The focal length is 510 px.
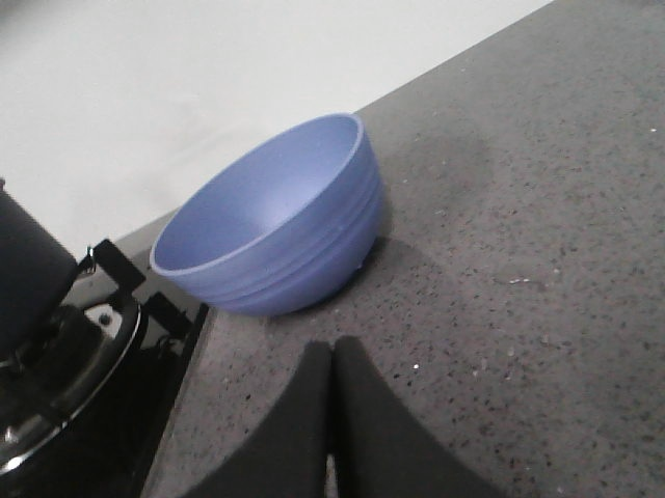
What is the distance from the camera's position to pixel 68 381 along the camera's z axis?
360 millimetres

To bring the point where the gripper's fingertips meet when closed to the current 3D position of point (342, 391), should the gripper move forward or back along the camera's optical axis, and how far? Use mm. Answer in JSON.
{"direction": "back", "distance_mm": 27}

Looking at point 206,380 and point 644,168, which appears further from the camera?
point 206,380

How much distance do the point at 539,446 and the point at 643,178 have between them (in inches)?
5.66

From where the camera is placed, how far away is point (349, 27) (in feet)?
1.71

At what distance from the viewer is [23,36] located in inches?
21.14

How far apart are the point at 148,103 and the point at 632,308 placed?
52.3cm

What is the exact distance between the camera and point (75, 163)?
1.996 feet

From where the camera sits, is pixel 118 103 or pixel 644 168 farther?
pixel 118 103

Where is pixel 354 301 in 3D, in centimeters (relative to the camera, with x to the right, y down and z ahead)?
(1.0, 3.6, 28.7)

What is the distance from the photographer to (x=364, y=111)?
528 millimetres

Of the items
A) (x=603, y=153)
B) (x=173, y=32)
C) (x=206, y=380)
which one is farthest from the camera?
(x=173, y=32)

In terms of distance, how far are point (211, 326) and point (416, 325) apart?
0.545 feet

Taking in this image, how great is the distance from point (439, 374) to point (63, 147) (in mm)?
550

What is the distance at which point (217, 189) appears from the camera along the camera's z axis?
35.7 centimetres

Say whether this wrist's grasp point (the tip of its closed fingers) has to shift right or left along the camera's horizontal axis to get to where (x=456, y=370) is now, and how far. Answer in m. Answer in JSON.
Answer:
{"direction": "right", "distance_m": 0.050}

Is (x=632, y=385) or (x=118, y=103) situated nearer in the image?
(x=632, y=385)

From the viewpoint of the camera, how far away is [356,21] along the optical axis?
1.698ft

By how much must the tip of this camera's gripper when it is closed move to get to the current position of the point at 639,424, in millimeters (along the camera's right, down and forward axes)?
(95, 27, 44)

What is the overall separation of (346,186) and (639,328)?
135 millimetres

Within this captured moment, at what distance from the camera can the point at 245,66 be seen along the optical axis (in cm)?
54.3

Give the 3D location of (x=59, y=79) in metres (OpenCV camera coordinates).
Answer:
(-0.301, -0.173, 0.558)

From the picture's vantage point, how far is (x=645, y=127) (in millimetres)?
272

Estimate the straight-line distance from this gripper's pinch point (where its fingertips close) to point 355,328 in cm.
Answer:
15.3

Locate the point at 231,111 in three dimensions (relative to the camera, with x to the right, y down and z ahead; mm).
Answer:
(-117, -142, 568)

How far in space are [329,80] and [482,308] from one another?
1.254 feet

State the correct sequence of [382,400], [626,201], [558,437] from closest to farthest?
[382,400] → [558,437] → [626,201]
